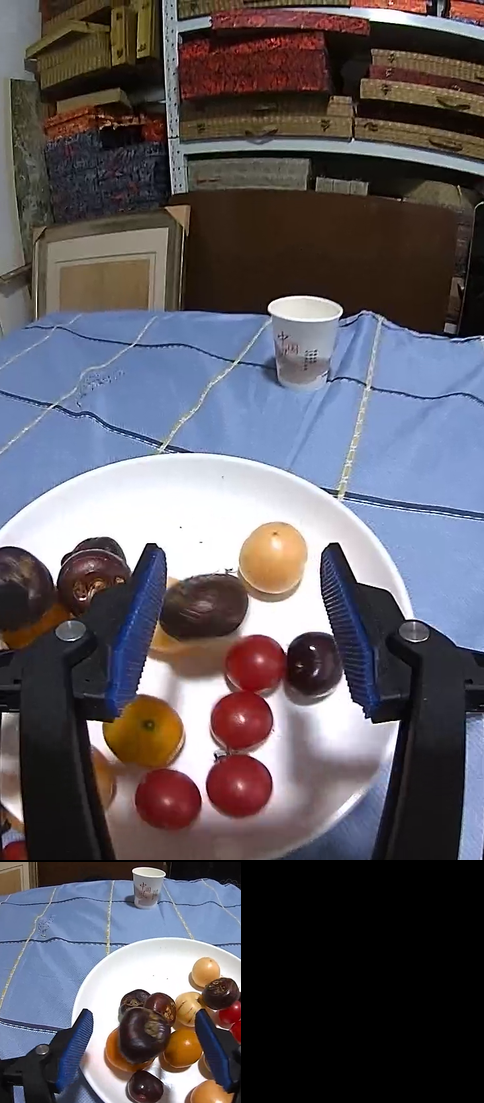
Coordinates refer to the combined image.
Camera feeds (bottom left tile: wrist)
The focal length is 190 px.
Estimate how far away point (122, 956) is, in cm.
24.6
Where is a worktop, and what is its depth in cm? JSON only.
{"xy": [38, 953], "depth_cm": 27.8}
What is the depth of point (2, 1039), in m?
0.166
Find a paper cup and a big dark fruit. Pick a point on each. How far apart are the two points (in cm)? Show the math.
Paper cup: pixel (148, 892), depth ≈ 38.1 cm
Big dark fruit: pixel (144, 1035), depth ≈ 13.1 cm
Gap across the image ≈ 20.7 cm
Depth gap = 38.1 - 13.1 = 25.0 cm
Straight-line distance = √(gap across the image² + depth gap²) = √(20.7² + 25.0²) = 32.5 cm
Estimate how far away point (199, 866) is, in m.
1.100
